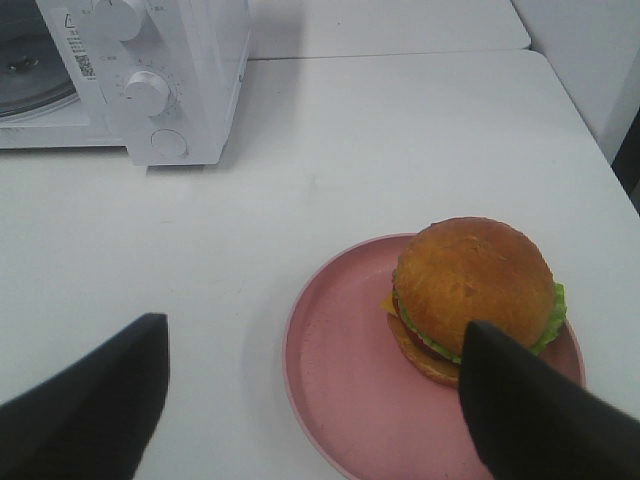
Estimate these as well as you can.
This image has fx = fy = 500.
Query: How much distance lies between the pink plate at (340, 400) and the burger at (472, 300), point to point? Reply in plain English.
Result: The segment joining the pink plate at (340, 400) and the burger at (472, 300) has a length of 0.119 meters.
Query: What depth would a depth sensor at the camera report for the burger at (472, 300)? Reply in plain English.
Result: The burger at (472, 300) sits 0.295 meters from the camera.
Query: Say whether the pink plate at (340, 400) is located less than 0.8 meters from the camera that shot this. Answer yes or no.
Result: yes
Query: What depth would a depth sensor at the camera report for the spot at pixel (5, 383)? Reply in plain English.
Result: The scene depth at the spot at pixel (5, 383) is 0.386 meters.
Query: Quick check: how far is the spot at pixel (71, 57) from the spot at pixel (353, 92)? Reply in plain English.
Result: The distance separating the spot at pixel (71, 57) and the spot at pixel (353, 92) is roughly 0.309 meters.
